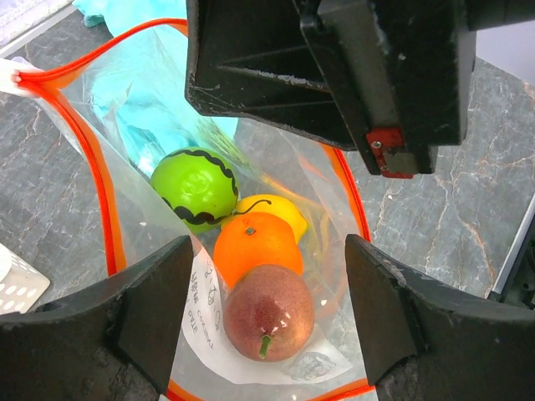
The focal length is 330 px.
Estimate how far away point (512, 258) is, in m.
0.388
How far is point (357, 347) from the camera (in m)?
0.341
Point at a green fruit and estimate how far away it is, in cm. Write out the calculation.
Position in the image: (194, 179)
Edges: (171, 154), (226, 215)
Apparent size = √((226 - 171)² + (215 - 154)²) = 82 px
Actual size ≈ 7.5 cm
Depth = focal length × actual size / apparent size = 330 × 7.5 / 82 = 30.2 cm
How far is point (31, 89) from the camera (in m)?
0.094
